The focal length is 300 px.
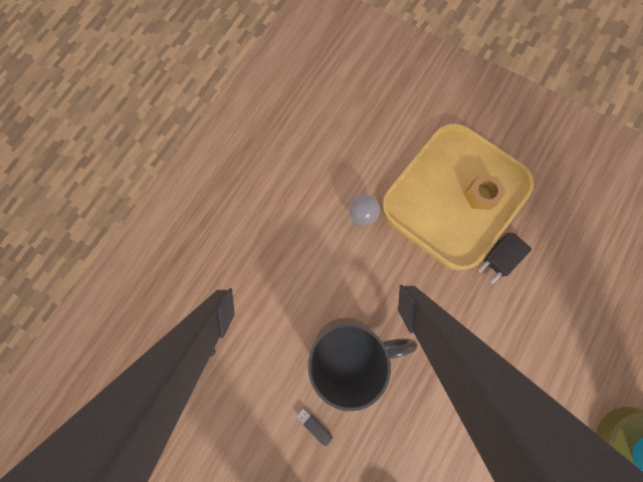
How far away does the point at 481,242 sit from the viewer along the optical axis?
1.251ft

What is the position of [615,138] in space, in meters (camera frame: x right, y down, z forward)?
(0.399, -0.140, 0.402)

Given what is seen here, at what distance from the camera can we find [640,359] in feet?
1.15

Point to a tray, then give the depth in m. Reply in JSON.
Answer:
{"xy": [443, 202], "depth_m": 0.393}

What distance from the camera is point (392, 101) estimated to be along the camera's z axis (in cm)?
42.6

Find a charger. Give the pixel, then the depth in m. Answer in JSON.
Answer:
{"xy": [505, 255], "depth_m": 0.362}

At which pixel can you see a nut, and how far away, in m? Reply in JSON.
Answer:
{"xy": [490, 187], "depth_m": 0.384}

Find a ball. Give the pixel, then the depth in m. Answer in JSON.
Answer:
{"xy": [364, 210], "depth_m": 0.359}

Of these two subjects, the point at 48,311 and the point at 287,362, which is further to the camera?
the point at 48,311

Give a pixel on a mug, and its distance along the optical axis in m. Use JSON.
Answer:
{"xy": [353, 364], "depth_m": 0.361}

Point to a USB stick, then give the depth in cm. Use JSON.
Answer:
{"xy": [314, 427], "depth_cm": 34.5}

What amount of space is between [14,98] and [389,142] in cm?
187.0

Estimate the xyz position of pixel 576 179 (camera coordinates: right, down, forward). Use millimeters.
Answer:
(339, -82, 394)

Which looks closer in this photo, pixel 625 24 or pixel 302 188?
pixel 302 188

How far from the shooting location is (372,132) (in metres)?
0.42

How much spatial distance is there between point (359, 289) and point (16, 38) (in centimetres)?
212.8

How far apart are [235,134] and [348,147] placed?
16.4 cm

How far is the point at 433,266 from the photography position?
0.38 meters

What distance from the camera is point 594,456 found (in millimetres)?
60

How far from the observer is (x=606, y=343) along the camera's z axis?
356 mm

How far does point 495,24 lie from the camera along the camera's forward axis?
1333 millimetres

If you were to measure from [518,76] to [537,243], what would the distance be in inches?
9.56
